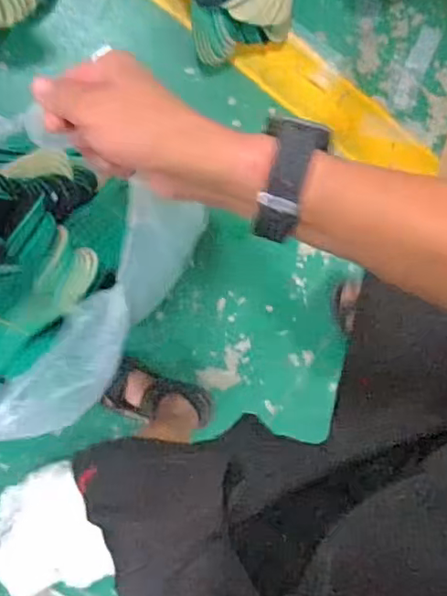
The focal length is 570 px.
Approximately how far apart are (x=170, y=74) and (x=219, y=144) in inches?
34.25

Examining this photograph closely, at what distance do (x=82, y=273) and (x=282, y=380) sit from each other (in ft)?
1.772

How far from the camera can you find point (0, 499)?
111.3cm

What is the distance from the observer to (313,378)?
118.6 centimetres

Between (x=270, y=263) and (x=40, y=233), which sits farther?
(x=270, y=263)

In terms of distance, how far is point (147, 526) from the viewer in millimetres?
586

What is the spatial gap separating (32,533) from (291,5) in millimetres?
1104

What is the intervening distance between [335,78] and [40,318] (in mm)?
727

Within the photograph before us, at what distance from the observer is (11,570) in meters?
1.066

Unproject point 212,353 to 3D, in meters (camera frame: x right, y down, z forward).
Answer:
(-0.022, 0.110, 1.162)

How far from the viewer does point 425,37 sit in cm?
110.6

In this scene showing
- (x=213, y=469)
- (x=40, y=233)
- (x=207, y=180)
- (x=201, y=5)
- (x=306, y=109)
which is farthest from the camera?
(x=306, y=109)

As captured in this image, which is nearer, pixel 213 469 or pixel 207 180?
pixel 207 180

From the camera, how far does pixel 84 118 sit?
31.5cm

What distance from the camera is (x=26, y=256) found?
751 millimetres

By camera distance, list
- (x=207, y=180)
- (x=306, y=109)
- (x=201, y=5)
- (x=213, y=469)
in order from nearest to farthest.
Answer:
(x=207, y=180) → (x=213, y=469) → (x=201, y=5) → (x=306, y=109)

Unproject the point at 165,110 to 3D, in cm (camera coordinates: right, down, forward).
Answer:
(-3.2, -10.4, 31.2)

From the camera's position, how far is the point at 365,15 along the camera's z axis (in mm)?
1075

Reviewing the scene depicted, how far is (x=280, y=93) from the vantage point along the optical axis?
1090 millimetres

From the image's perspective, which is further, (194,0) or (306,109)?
(306,109)

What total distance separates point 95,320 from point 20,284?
174 millimetres

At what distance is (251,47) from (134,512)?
829mm

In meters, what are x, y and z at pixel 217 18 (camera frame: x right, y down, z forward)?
(-0.012, -0.503, 1.004)
